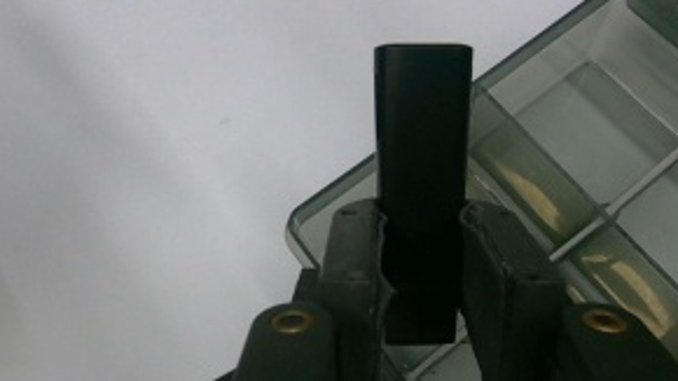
<question>What distance is the black bar at <421, 71> from the camera at (cm)?</question>
<answer>In camera coordinates, the black bar at <421, 71> has a depth of 8.4 centimetres.</answer>
<question>The length of the black bar at <421, 71> is what (cm)?</question>
<answer>The real-world length of the black bar at <421, 71> comes to approximately 5.5 centimetres.</answer>
<question>How broad is the black bar at <421, 71> (cm)?</question>
<answer>To grasp the black bar at <421, 71>, the gripper must open about 1.5 centimetres.</answer>
